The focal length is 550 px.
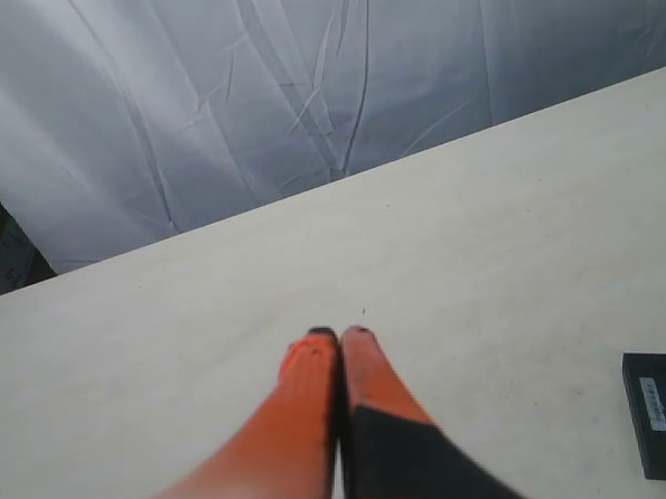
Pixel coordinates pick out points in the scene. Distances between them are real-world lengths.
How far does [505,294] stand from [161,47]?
1.717 ft

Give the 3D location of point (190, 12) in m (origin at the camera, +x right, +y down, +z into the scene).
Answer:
(-0.180, -0.301, 0.691)

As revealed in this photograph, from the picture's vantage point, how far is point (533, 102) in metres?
0.88

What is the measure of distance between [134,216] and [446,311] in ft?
1.69

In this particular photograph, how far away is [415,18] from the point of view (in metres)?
0.76

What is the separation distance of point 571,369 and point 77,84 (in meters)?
0.65

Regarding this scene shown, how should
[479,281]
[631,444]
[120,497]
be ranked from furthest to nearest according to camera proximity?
[479,281] → [120,497] → [631,444]

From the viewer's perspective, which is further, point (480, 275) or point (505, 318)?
point (480, 275)

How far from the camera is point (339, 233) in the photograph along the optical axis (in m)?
0.64

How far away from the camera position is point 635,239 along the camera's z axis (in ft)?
1.74

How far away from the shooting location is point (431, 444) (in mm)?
77

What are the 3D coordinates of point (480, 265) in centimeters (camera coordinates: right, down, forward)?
(14.8, 1.6, 55.2)

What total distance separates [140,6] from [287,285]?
1.295 ft

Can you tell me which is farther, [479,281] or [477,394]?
[479,281]

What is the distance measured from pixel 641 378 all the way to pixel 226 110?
1.989 ft

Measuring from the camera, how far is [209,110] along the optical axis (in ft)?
2.54

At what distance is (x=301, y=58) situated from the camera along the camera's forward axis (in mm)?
762

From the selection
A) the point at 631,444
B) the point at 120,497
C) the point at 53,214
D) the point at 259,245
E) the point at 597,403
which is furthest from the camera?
the point at 53,214

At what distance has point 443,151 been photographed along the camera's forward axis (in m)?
0.72

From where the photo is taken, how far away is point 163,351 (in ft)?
1.86

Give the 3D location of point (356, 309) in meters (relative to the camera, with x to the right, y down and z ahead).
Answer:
(0.023, 0.059, 0.547)

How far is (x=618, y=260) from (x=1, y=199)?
0.76 metres

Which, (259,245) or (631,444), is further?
(259,245)
